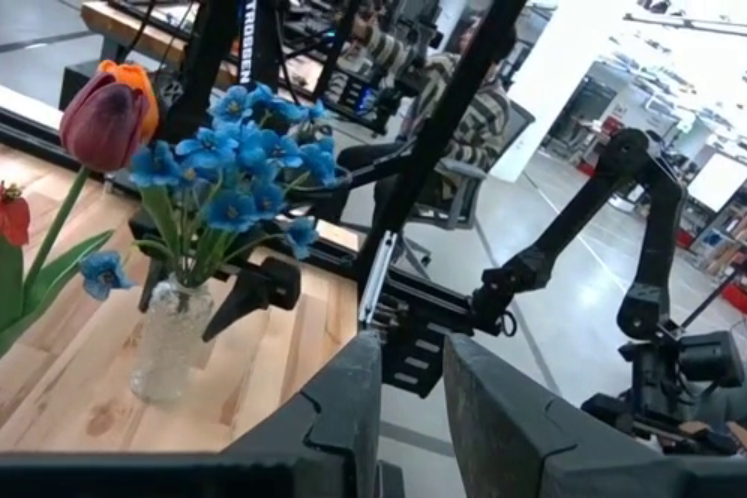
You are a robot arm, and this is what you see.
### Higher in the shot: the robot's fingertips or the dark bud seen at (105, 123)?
the dark bud seen at (105, 123)

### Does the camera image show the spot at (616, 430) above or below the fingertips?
below

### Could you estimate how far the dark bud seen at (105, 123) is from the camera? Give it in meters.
0.243

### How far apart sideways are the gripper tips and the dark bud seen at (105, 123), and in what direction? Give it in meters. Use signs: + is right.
-0.146

